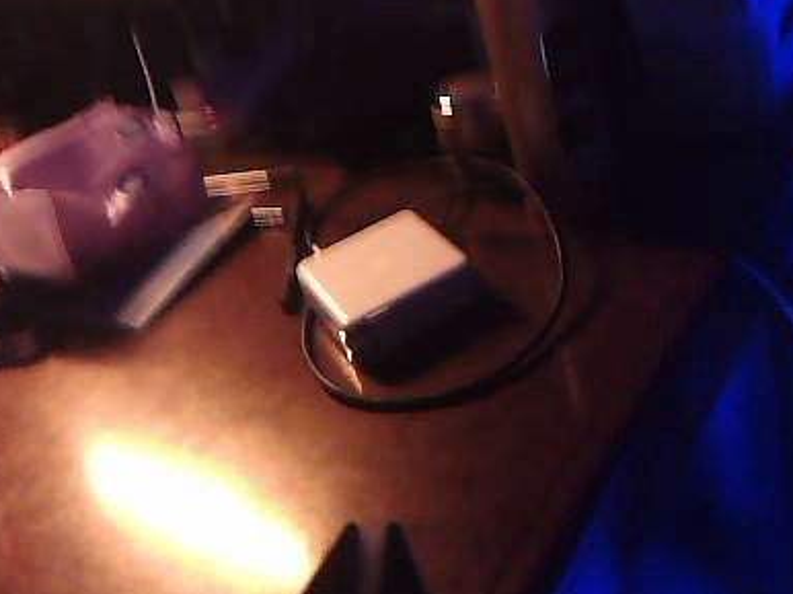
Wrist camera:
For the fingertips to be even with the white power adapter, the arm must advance 34 centimeters.
